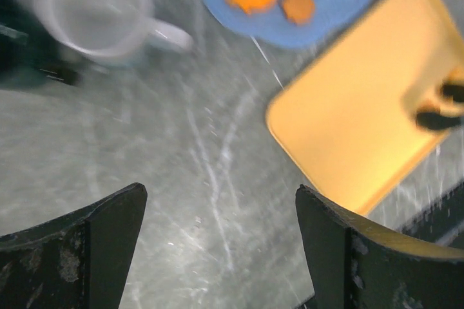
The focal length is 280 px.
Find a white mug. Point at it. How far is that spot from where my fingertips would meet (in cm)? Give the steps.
Where the fingertips would meet: pixel (219, 189), depth ≈ 14.9 cm
White mug: pixel (105, 28), depth ≈ 31.5 cm
Ahead = object depth − fingertip depth = 31.5 − 14.9 = 16.6 cm
Right of the fingertips ≈ -13.7 cm
Down from the fingertips ≈ -16.3 cm
Distance = √(ahead² + right² + down²) = √(16.6² + (-13.7)² + (-16.3)²) = 27.0 cm
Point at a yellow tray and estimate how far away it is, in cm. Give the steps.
Position in the image: (344, 129)
Edge pixels: (303, 172), (456, 30)
Size in pixels = √((456 − 303)² + (172 − 30)²) = 209 px
Real size ≈ 31.2 cm
Distance from the camera = focal length × real size ÷ size in pixels = 280 × 31.2 ÷ 209 = 41.8 cm
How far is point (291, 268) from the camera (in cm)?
41.4
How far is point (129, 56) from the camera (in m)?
0.28
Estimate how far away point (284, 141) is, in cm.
38.2
